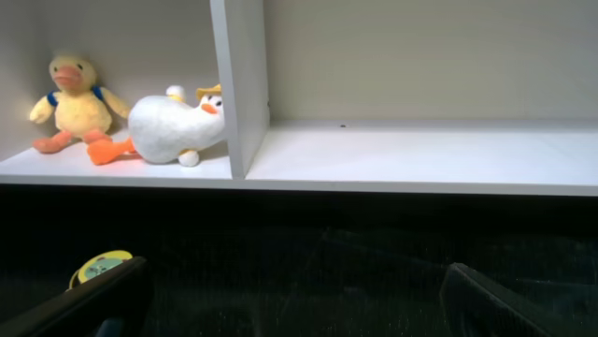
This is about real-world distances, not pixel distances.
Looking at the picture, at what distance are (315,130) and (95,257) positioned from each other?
31.0 cm

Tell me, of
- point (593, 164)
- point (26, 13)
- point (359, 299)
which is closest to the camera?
point (359, 299)

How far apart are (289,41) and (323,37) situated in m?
0.05

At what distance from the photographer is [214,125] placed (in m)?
0.34

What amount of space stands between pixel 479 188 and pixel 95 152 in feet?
1.38

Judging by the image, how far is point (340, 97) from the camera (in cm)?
46.4

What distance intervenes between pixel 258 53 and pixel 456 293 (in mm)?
360

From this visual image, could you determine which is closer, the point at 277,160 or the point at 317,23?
the point at 277,160

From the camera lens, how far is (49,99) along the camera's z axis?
406 millimetres

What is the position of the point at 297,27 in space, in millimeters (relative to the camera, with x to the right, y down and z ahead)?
(0, -200, 425)

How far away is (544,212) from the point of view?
39.9cm

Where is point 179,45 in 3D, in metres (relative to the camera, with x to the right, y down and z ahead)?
(-0.166, -0.178, 0.430)

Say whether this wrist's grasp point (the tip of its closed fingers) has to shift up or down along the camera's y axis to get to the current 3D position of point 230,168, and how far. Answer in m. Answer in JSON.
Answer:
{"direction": "up", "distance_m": 0.034}

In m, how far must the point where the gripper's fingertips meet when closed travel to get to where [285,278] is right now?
0.23

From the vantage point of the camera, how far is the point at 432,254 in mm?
338

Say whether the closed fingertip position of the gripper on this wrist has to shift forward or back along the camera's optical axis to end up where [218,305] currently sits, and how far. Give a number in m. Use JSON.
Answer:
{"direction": "forward", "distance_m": 0.187}

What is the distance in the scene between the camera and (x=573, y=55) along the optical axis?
414 mm

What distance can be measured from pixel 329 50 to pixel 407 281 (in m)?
0.32

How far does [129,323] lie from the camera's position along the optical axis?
8.5 cm

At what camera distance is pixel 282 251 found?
0.35 meters

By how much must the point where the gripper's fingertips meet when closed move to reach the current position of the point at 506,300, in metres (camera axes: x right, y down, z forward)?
(0.050, 0.000, -0.027)

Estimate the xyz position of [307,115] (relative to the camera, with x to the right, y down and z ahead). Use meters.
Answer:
(0.016, -0.088, 0.481)

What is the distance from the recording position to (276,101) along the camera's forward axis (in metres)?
0.47

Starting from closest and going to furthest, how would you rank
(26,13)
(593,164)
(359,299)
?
(359,299)
(593,164)
(26,13)

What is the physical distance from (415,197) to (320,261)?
0.595 feet

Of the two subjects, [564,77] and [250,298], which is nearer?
[250,298]
